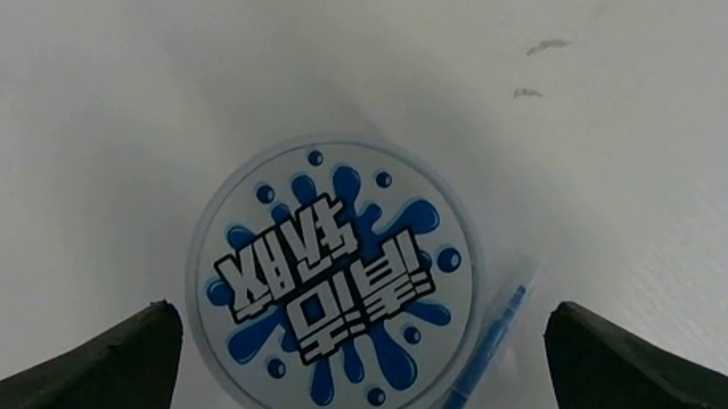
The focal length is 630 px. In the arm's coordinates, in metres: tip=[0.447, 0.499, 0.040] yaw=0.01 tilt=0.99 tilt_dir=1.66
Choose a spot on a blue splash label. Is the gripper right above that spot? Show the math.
Blue splash label: at (333, 306)
Going straight down, the gripper lands at: (363, 316)
Error right in the picture ≈ -0.003 m
Error up in the picture ≈ 0.003 m
Picture right, in the arm's axes = (cos(yaw), sin(yaw)) = (cos(0.01), sin(0.01)) = (1.000, 0.010)
Picture up, in the arm's axes = (-sin(yaw), cos(yaw)) = (-0.010, 1.000)
Move = error right * picture right + error up * picture up = -0.003 * (1.000, 0.010) + 0.003 * (-0.010, 1.000) = (-0.003, 0.003) m
New position = tip + move = (0.447, 0.499) + (-0.003, 0.003) = (0.444, 0.502) m
Length of the move = sqrt((-0.003)^2 + 0.003^2) = 0.004 m
Lined up (within 0.02 m)? 0.004 < 0.02, so yes
